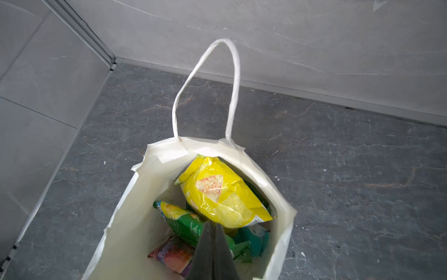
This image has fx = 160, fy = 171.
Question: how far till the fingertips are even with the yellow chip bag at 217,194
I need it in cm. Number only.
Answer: 10.1

